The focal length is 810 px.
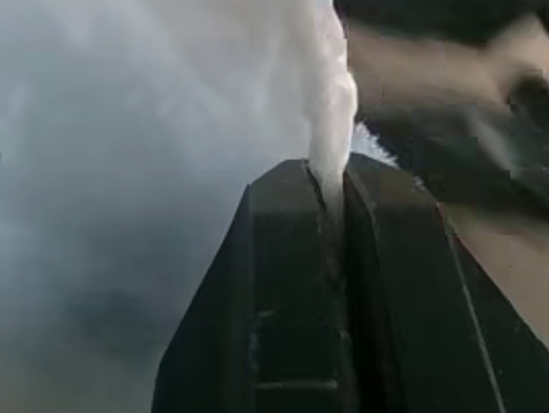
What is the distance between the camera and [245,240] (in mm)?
75

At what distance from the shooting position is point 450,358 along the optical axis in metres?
0.064

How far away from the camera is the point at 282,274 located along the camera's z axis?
7.0cm

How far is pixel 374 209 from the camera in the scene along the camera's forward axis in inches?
3.06

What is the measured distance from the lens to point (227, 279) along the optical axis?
7.2 cm

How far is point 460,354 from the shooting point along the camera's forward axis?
0.211ft

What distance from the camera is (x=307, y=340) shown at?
0.064m

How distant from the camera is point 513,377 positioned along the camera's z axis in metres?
0.064

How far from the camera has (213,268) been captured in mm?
74
